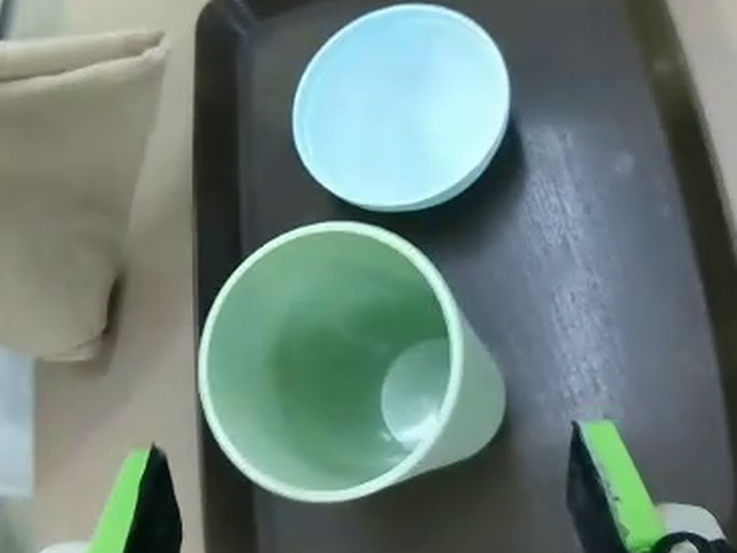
the point at column 53, row 519 depth value: 17.0 inches
nearer item, the point at column 322, row 400 vs the point at column 515, row 363: the point at column 322, row 400
distance the point at column 515, row 363 to the point at column 553, row 468: 2.2 inches
real distance the point at column 322, row 400 to the point at column 466, row 231: 5.1 inches
distance camera to the point at column 320, row 258: 9.9 inches
sensor-to-point at column 466, row 231 distance: 15.3 inches
the point at column 320, row 258 ↔ the point at column 53, row 519 distance: 12.2 inches
